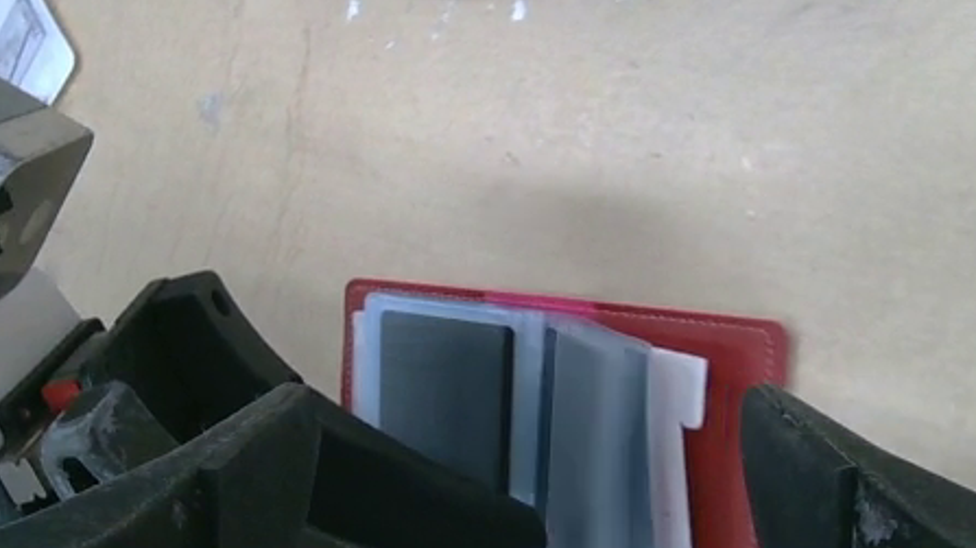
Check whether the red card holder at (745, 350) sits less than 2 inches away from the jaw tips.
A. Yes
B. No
B
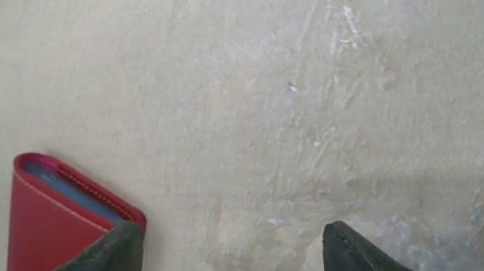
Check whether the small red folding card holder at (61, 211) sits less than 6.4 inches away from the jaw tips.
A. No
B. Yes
B
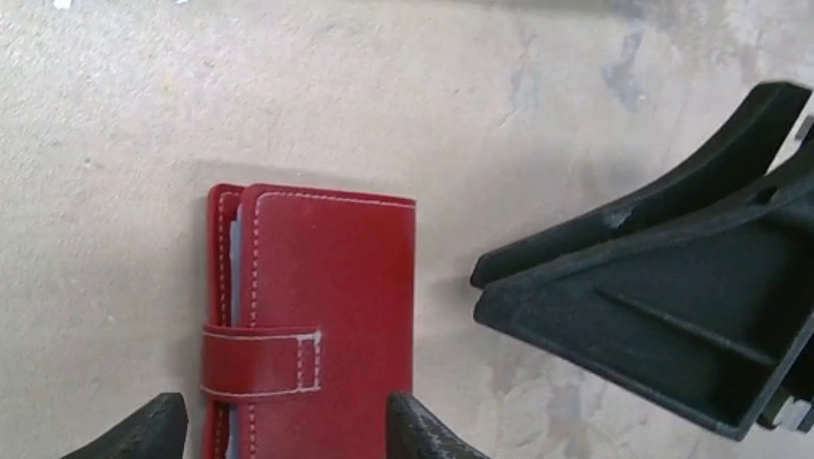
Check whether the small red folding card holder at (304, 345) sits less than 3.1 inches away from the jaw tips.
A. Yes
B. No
A
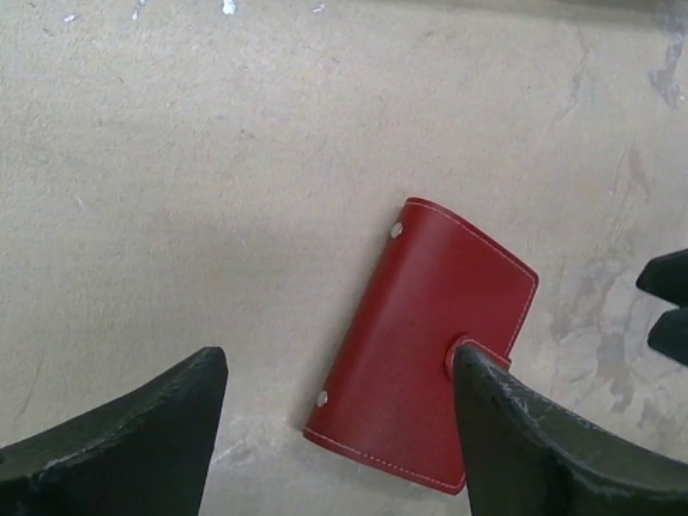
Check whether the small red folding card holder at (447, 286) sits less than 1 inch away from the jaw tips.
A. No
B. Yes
A
